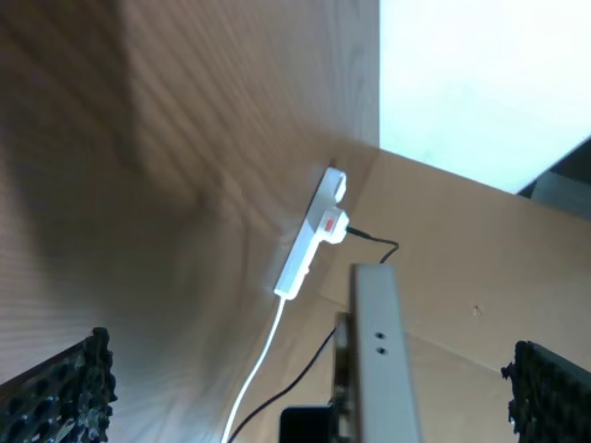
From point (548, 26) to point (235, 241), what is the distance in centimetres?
44.3

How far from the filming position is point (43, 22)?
0.490 ft

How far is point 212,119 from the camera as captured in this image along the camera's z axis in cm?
27.4

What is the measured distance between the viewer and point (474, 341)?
88.8 cm

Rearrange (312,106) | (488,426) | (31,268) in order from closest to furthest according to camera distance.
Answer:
(31,268) → (312,106) → (488,426)

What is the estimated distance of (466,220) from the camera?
94.8 centimetres

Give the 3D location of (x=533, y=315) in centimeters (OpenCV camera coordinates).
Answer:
(54.3, 21.5, 87.0)

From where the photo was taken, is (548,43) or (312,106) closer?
(312,106)

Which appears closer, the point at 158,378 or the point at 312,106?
the point at 158,378

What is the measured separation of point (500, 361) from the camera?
868 mm

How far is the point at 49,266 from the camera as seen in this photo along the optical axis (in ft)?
0.643

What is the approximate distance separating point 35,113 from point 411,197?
0.921 m

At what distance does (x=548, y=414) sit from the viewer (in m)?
0.079

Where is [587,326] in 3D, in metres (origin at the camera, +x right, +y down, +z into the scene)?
(0.652, 0.235, 0.839)

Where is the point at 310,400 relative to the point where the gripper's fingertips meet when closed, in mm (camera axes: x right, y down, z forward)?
(30, 377, 819)

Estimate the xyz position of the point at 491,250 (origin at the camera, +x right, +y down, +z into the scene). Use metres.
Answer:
(0.468, 0.069, 0.920)

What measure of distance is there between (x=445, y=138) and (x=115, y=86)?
77.1cm

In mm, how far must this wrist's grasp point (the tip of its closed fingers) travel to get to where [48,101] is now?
147

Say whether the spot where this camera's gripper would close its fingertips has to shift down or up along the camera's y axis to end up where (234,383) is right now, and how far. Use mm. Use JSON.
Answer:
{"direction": "down", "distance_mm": 210}

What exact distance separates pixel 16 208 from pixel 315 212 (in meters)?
0.456

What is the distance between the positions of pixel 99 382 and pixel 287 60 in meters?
0.311

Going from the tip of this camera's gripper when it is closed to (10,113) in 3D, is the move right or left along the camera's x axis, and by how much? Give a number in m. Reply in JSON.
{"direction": "left", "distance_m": 0.109}

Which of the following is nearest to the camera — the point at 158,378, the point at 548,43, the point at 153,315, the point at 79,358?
the point at 79,358

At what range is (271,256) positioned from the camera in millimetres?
532

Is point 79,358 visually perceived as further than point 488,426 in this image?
No

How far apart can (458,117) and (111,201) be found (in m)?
0.683

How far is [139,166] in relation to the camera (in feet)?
0.743
